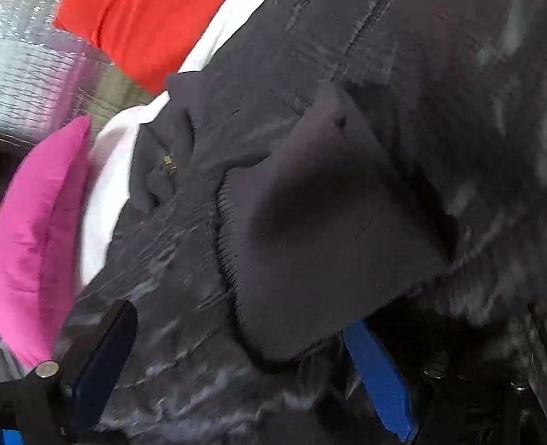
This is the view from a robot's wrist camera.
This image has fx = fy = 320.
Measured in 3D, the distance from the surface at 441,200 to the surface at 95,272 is 436 mm.
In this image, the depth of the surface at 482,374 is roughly 79 mm.
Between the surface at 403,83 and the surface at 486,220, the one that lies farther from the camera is the surface at 403,83.
